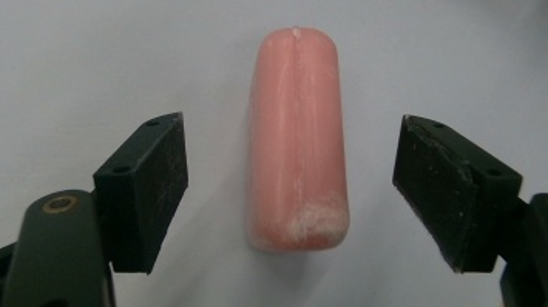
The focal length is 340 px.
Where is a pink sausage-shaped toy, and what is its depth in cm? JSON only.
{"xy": [298, 212], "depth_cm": 9.9}
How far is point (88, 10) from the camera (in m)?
0.170
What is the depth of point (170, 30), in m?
0.173
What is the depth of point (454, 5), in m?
0.205
